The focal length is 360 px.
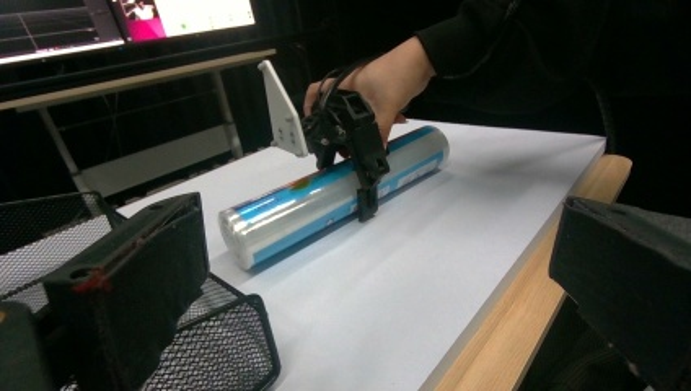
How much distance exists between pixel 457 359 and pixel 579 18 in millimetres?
327

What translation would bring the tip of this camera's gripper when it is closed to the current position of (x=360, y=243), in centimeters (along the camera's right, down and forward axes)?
(0.6, 4.1, 24.8)

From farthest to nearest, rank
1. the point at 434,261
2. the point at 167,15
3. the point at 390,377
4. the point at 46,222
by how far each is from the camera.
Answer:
the point at 167,15, the point at 46,222, the point at 434,261, the point at 390,377

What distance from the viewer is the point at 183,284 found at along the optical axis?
80 millimetres

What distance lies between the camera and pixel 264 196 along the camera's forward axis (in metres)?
0.35

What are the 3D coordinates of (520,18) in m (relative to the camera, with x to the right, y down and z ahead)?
(0.171, -0.174, 0.344)

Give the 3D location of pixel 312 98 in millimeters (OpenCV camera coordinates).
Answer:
(-35, -101, 368)

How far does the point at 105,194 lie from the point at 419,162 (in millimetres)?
1973

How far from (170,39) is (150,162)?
667 mm

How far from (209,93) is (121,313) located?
2.33m

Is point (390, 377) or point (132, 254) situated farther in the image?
point (390, 377)

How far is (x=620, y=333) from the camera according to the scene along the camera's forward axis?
73 mm

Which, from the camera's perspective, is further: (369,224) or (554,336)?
(369,224)

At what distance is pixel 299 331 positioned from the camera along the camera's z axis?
0.27 metres

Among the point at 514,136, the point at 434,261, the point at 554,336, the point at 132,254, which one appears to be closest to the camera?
the point at 132,254

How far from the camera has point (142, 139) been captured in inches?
78.31

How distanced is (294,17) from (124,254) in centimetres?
253.5

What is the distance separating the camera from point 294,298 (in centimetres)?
30.2

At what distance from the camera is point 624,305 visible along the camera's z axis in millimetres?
71

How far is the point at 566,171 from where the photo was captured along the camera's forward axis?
44.0cm

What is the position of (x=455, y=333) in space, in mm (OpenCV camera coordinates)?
(77, 97, 249)

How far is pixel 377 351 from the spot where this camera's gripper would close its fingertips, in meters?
0.17

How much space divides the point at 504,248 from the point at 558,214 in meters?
0.10

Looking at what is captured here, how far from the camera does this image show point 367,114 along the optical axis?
346 mm

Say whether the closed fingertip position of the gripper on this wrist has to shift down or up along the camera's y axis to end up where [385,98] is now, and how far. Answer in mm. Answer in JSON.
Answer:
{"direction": "up", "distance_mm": 108}

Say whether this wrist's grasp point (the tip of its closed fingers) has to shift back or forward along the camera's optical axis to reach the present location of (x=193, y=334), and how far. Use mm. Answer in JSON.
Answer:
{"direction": "forward", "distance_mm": 60}

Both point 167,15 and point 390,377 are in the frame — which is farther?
point 167,15
